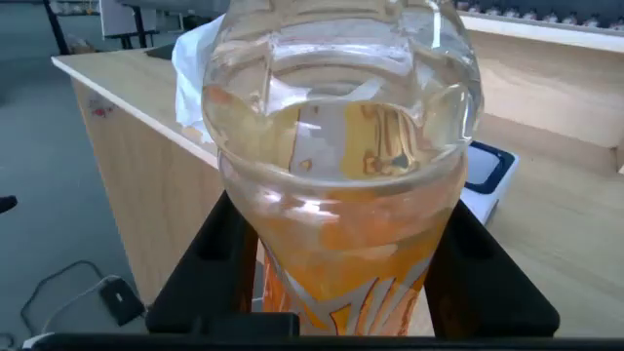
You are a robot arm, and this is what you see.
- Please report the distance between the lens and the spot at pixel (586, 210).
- 381 mm or so.
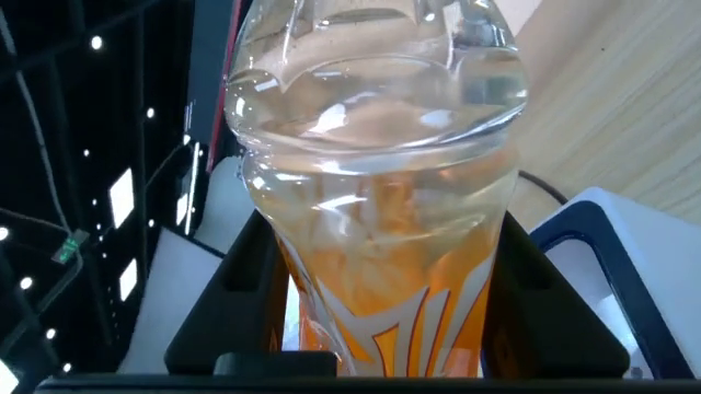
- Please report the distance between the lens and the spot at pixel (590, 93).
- 285 mm or so.
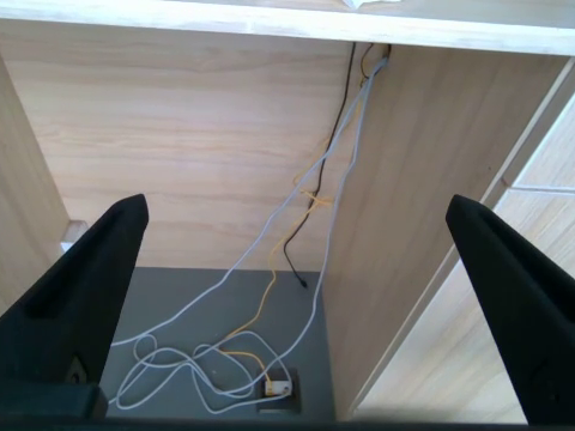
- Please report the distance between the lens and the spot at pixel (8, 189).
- 786 mm or so.
